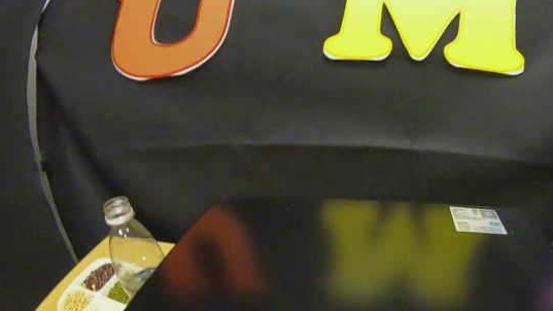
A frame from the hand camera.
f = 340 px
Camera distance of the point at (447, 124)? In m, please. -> Roughly 0.466m.
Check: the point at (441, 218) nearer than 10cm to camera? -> No.
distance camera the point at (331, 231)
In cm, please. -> Roughly 23.5cm.
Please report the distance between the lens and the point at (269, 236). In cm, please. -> Roughly 23.7cm.
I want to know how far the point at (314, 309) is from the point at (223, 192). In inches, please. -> Roughly 18.8in.
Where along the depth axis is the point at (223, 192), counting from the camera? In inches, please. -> Roughly 24.4in.
